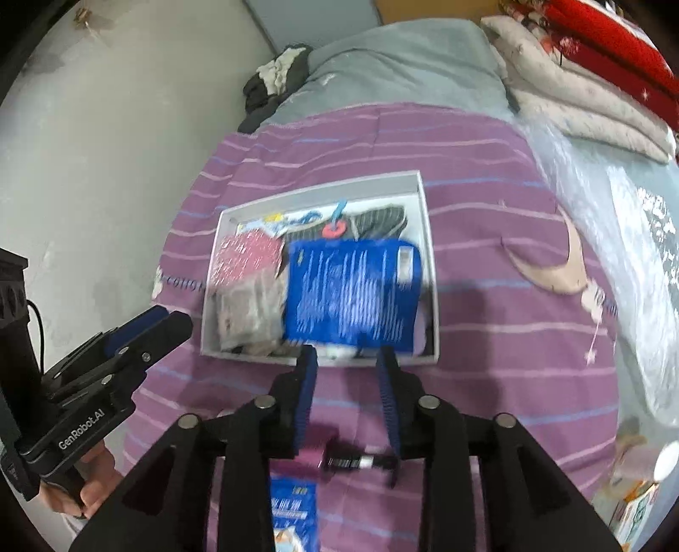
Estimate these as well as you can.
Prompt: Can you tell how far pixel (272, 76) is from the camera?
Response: About 58.1 centimeters.

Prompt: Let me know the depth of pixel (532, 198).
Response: That's 22.1 centimeters.

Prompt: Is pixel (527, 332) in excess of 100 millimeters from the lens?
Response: Yes.

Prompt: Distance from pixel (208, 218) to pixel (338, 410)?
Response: The distance is about 34.2 centimeters.

